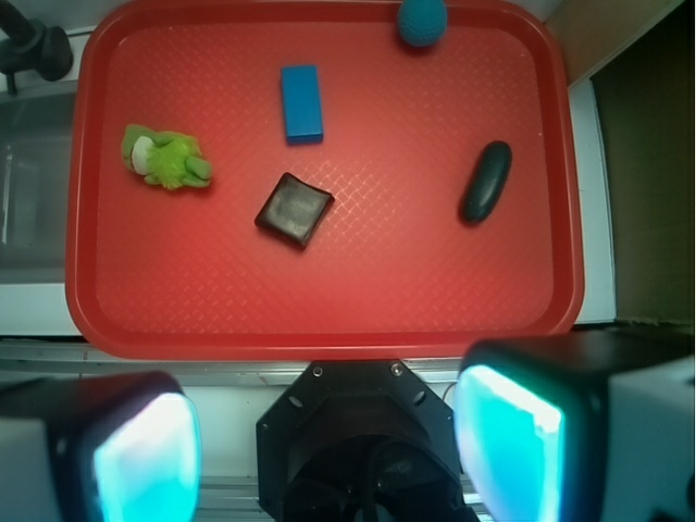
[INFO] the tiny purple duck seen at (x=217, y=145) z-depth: tiny purple duck not found
[INFO] camera-to-point at (x=74, y=100) distance: 11.1 inches
[INFO] tray in frame: yes
[INFO] the green animal seen at (x=165, y=158) depth from viewpoint: 9.7 inches
